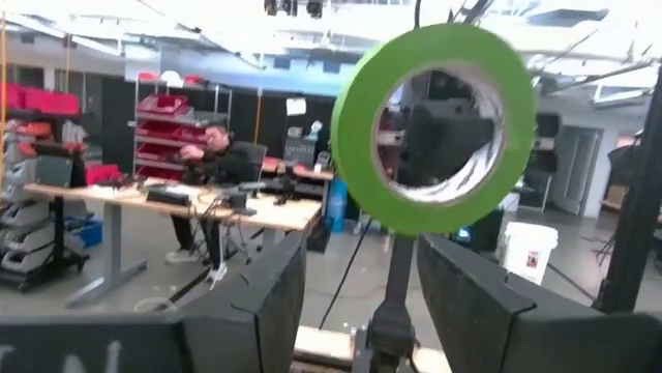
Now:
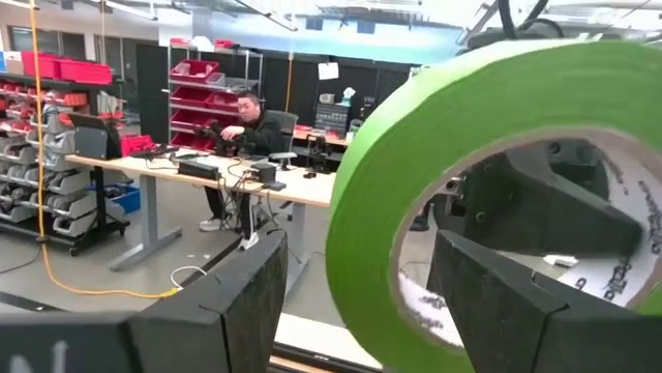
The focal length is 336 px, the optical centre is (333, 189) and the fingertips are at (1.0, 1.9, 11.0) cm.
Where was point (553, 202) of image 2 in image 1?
[455, 127]
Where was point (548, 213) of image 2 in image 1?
[454, 135]
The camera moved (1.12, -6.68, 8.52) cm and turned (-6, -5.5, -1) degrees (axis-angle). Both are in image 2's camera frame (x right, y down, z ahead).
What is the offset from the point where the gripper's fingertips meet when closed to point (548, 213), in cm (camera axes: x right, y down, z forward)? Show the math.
In image 1: (454, 135)
Lens distortion: small
With the camera's turn undone = (454, 135) rotated by (6, 5.5, 1) degrees = (497, 98)
Shift in y = 98 - 213 = -115 px
Pixels from centre = 98 - 189 = -91 px
Depth = (focal length · move down - pixels from centre · move ahead) / shift = (336 · (-6.68) - (-91) · 8.52) / (-115) = (-2244.48 - (-775.32)) / (-115) = -1469.16 / (-115) = 12.8 cm
Right of the camera = (x - centre x) · depth / focal length = (548 - 333) · 12.8 / 336 = 8.2 cm
Down from the camera = (y - centre y) · depth / focal length = (213 - 189) · 12.8 / 336 = 0.9 cm
Offset = (right, down, depth) - fingertips = (8.2, 0.9, 12.8) - (1.0, 1.9, 11.0) = (7.2, -1.0, 1.8) cm
Is that point where the fingertips would close? no
